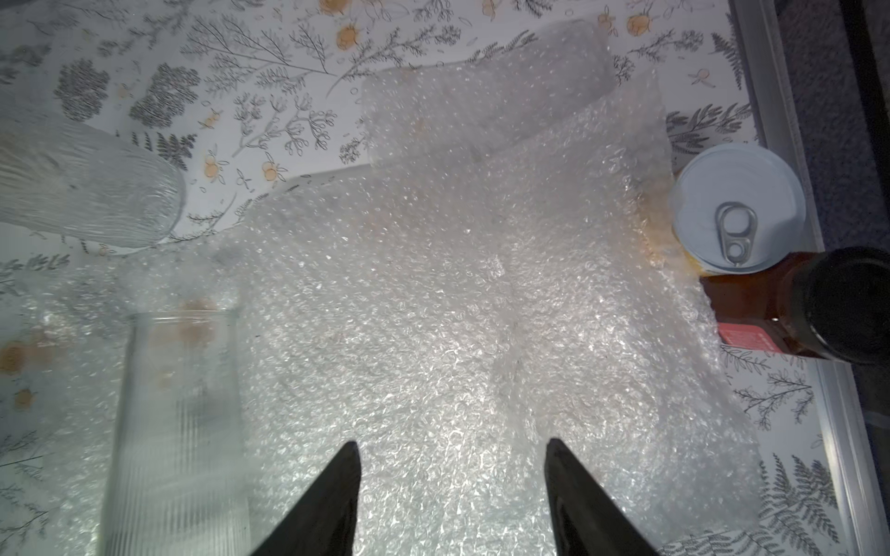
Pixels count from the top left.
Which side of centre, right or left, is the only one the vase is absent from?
right
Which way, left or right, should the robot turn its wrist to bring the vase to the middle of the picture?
left
